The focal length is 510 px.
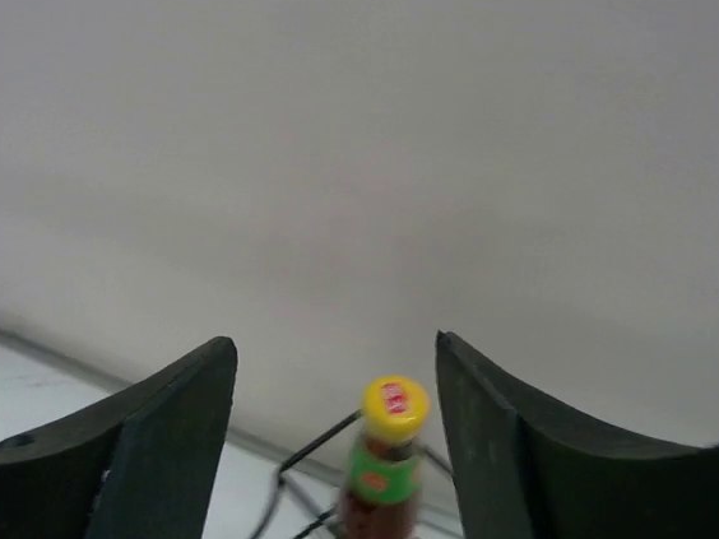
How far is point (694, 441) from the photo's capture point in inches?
15.47

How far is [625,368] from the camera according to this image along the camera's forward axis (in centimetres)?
38.2

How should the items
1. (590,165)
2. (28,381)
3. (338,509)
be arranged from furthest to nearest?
(28,381) → (590,165) → (338,509)

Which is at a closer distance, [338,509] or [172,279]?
[338,509]

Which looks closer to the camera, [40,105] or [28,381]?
[40,105]

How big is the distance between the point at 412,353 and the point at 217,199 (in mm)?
220

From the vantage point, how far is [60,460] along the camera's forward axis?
0.203 feet

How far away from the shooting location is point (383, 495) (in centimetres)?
26.0

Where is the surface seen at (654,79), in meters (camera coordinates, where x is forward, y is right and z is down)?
(0.283, 0.165, -0.106)

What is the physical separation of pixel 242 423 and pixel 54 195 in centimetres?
33.1

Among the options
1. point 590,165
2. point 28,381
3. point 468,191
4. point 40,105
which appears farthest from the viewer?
point 28,381

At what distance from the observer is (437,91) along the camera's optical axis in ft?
1.078

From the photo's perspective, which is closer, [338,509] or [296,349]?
[338,509]

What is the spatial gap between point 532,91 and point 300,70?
0.515ft

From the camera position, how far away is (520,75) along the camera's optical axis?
1.008ft

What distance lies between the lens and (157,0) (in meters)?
0.366

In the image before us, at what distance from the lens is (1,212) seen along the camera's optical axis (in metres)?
0.568

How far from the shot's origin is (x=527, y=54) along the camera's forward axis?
300 mm

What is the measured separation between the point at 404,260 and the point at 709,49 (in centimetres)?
23.0

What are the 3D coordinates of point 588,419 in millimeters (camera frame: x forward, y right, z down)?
(83, 38, 25)

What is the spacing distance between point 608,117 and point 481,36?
9.0 cm

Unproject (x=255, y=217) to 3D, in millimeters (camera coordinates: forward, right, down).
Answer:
(437, -90, -45)

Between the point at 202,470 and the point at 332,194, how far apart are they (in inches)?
11.88
